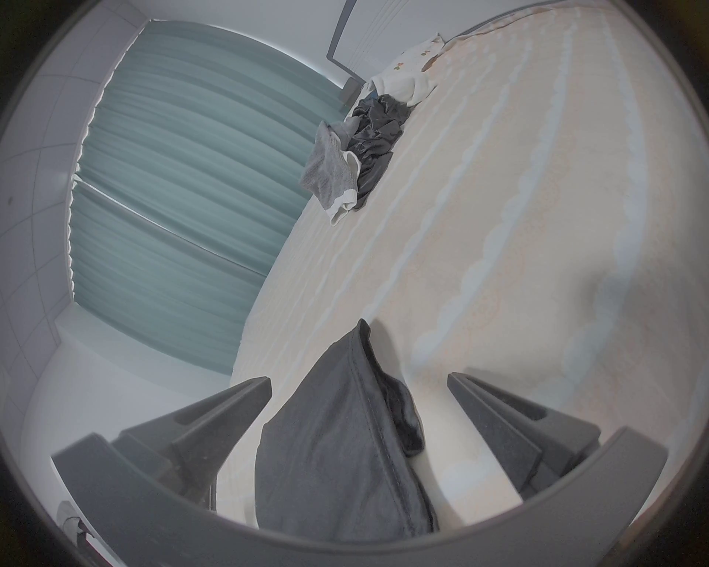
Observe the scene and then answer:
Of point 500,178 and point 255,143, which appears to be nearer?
point 500,178

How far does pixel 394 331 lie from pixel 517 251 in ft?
0.352

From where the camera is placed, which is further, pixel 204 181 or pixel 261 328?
pixel 204 181

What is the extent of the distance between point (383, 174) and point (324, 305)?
0.252 meters

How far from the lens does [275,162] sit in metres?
1.261

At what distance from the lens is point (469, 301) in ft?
0.363

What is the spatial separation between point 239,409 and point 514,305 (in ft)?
0.463

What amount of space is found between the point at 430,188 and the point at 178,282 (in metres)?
2.159

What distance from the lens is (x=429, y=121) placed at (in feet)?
0.834

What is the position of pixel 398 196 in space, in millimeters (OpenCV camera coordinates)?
(59, -115, 237)

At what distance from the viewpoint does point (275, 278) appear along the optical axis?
87.9 cm

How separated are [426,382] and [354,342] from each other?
0.208 feet

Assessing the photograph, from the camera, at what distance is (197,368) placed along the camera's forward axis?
188.3 cm

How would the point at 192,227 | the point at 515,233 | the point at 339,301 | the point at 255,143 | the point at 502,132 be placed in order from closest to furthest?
the point at 515,233, the point at 502,132, the point at 339,301, the point at 255,143, the point at 192,227

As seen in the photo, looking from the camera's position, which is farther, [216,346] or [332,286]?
[216,346]

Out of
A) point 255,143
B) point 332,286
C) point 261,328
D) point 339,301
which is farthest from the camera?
point 255,143

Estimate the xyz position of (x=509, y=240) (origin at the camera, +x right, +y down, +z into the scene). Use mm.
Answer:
(98, -27, 99)

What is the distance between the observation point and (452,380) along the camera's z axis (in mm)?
89

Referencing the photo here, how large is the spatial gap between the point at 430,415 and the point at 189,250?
198.9cm

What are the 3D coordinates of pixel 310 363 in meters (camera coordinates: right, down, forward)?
(-0.061, 0.111, 0.251)

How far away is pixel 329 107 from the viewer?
1156mm

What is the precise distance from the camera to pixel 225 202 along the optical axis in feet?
4.218

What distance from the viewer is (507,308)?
0.088 metres
